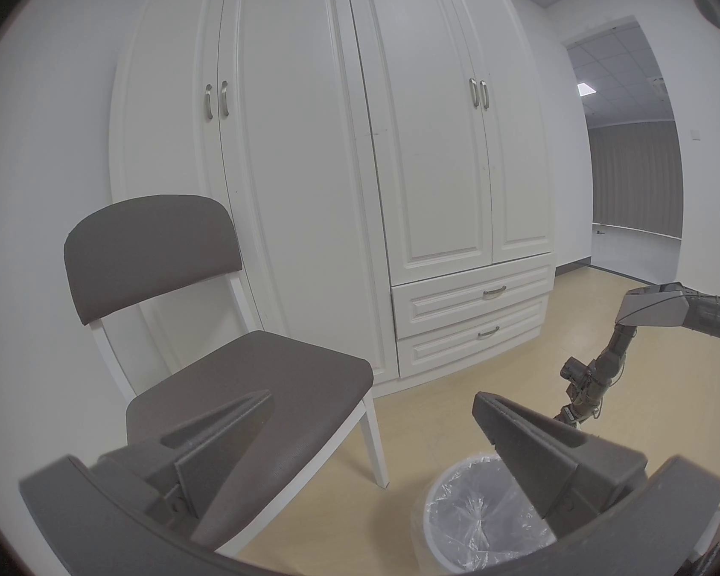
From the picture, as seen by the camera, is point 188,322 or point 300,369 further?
point 188,322

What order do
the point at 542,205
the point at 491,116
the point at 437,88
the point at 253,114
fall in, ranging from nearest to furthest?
1. the point at 253,114
2. the point at 437,88
3. the point at 491,116
4. the point at 542,205

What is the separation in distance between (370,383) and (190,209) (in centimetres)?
51.5

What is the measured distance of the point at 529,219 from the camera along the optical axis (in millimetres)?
704

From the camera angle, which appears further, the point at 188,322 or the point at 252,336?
the point at 188,322

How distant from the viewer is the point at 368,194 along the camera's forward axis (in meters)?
0.57

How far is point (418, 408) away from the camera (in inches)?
28.55

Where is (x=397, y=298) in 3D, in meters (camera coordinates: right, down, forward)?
(0.114, 0.031, 0.672)

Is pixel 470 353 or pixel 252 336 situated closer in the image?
pixel 252 336

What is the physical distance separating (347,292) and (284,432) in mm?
446

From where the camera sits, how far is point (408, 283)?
2.212ft

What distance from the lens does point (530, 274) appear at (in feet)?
2.50

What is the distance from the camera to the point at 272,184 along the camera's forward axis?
1.703 ft

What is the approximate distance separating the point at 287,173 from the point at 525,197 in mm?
827

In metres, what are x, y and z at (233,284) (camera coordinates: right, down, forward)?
(-0.319, -0.008, 0.517)

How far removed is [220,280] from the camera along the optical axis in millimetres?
553

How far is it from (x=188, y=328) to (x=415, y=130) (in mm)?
888

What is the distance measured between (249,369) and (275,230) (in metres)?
0.35

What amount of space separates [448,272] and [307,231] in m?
0.46

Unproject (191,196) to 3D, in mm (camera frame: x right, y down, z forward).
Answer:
(-386, -207, 412)

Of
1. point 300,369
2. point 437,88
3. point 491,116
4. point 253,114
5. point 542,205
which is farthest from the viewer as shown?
point 542,205

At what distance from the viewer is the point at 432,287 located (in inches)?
26.92

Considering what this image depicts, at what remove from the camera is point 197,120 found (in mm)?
420
